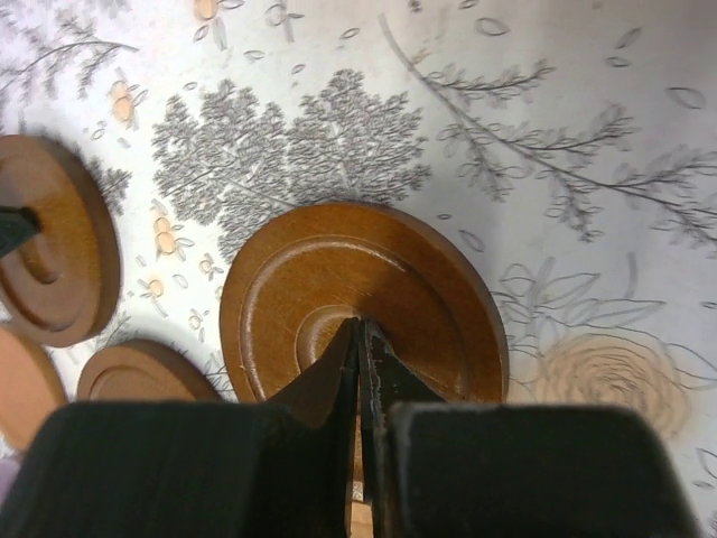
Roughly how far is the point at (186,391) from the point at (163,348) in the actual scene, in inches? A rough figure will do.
1
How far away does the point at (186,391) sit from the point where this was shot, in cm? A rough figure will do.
19
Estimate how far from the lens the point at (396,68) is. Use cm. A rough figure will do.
13
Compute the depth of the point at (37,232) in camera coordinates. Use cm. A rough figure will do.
22
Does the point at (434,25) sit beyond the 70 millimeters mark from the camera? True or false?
true
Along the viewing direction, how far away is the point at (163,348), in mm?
206
